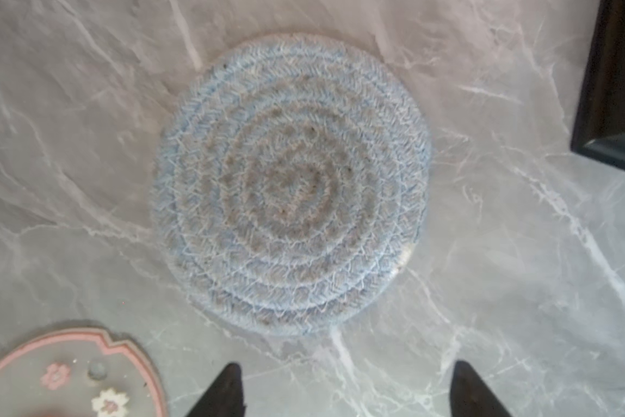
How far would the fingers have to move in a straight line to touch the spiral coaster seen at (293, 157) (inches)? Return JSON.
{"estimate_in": 3.1}

